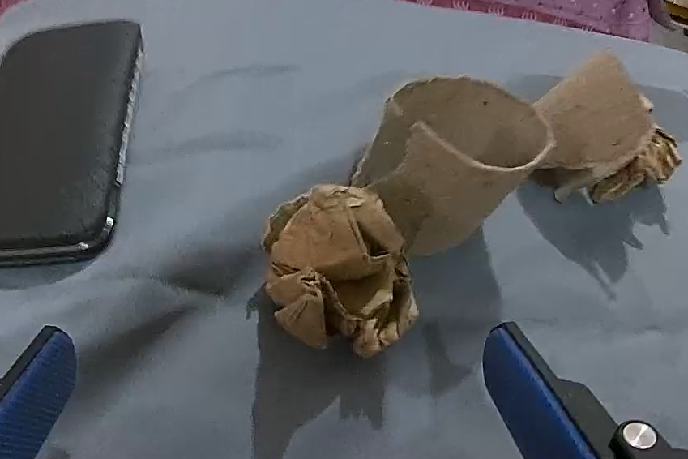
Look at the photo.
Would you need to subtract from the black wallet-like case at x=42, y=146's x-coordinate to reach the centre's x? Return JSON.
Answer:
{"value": "no"}
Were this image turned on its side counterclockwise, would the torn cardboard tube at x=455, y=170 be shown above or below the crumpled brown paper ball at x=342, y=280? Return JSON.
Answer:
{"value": "above"}
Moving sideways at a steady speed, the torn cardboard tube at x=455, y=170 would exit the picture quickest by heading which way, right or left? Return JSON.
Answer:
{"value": "right"}
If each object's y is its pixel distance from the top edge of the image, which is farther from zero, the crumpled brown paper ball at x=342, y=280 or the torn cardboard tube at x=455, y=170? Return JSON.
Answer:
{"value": "the crumpled brown paper ball"}
